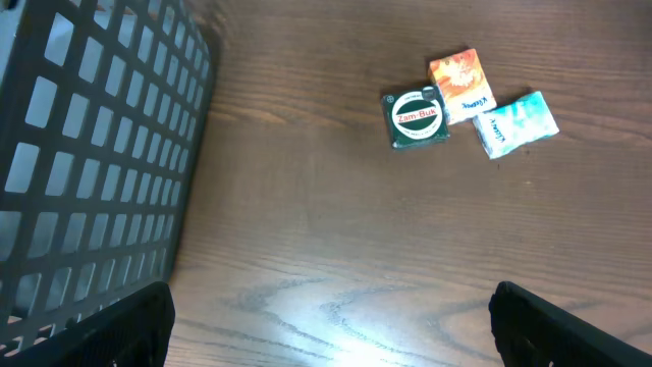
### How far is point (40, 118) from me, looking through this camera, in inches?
About 6.6 inches.

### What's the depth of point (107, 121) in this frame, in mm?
Depth: 221 millimetres.

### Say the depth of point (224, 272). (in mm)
It's roughly 389 millimetres from the lens.

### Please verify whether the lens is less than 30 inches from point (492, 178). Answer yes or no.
Yes.

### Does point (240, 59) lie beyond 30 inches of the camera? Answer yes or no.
No.

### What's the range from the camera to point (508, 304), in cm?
8.3 centimetres or so.

